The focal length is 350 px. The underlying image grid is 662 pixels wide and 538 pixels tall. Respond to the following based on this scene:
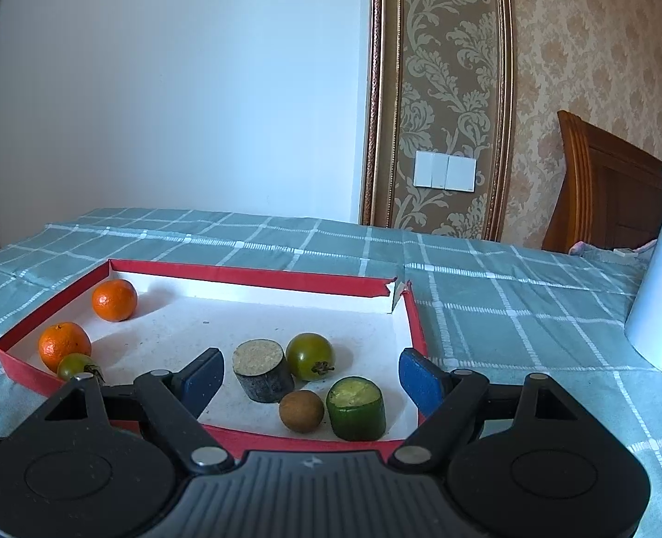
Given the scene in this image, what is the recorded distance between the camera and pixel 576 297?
1.303 feet

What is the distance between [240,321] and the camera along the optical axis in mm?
299

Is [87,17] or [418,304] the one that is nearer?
[418,304]

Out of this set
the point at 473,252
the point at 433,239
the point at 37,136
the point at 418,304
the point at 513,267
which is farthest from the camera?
the point at 37,136

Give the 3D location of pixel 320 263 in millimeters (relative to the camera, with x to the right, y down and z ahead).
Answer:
(-14, -7, 447)

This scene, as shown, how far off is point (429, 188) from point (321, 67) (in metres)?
0.408

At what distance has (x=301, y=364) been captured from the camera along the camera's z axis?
0.223m

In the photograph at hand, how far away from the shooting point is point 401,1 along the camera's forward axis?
2.095 ft

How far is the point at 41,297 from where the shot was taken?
298 millimetres

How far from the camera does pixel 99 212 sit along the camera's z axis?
25.55 inches

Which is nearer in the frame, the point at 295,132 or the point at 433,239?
the point at 433,239

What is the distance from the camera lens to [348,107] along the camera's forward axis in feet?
2.680

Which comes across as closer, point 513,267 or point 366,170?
point 513,267

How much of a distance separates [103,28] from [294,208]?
780 millimetres

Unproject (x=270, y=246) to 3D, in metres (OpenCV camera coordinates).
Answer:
(-0.084, -0.032, 0.484)

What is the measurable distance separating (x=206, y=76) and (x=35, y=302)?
2.283 feet

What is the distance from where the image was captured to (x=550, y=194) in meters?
0.928

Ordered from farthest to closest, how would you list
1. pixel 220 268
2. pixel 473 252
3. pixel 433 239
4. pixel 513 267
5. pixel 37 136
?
pixel 37 136, pixel 433 239, pixel 473 252, pixel 513 267, pixel 220 268

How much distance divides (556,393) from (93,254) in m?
0.539

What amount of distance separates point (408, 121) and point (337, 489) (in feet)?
2.717

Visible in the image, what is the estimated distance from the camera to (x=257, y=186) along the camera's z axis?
863mm

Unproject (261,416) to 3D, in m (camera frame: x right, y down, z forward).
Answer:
(-0.043, 0.093, 0.202)

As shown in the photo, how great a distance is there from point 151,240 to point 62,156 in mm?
620
